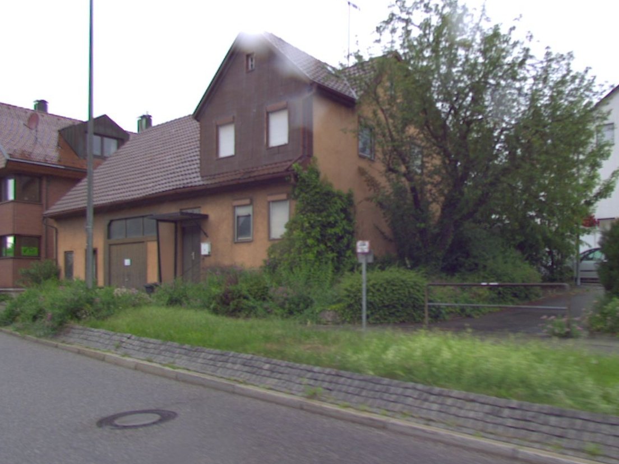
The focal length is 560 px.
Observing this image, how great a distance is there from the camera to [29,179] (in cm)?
3038

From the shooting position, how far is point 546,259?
20.1 metres

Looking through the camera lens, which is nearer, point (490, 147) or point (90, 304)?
point (90, 304)

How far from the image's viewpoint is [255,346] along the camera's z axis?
25.9ft

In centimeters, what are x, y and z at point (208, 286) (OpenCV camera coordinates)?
(-284, 153, 1627)

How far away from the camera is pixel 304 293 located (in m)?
14.0

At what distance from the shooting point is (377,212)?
18.4 m

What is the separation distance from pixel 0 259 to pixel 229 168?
61.4ft

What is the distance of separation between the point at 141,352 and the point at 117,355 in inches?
26.6

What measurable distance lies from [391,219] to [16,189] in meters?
21.3

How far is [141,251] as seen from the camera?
21.5 m

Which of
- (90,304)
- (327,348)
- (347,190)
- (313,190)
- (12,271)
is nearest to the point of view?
(327,348)

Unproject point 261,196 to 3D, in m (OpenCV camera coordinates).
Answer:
(-1.43, -1.02, 17.26)

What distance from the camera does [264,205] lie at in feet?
56.2

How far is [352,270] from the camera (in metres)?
16.6

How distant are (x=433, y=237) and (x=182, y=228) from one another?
884 cm

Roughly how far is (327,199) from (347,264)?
1899 mm

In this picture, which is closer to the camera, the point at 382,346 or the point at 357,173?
the point at 382,346

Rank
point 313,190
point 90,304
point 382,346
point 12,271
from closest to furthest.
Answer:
point 382,346 < point 90,304 < point 313,190 < point 12,271

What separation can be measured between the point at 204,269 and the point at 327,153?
5.75 m

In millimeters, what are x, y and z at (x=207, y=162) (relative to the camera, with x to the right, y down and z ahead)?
(-3309, -2200, 18966)

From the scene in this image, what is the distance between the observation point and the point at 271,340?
881cm

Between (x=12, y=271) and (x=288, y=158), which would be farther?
(x=12, y=271)
